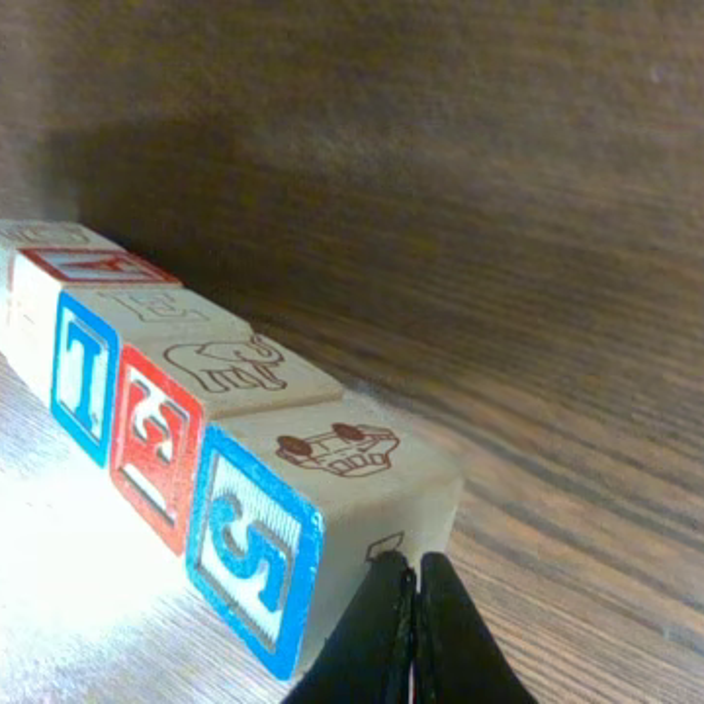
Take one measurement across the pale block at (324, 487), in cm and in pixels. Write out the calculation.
Physical size: about 4.1 cm
Edge pixels: (203, 593), (398, 424)
Apparent size = sqrt((398 - 203)^2 + (593 - 424)^2) = 258 px
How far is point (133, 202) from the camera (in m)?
0.18
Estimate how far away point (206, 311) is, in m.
0.14
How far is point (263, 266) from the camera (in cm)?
16.4
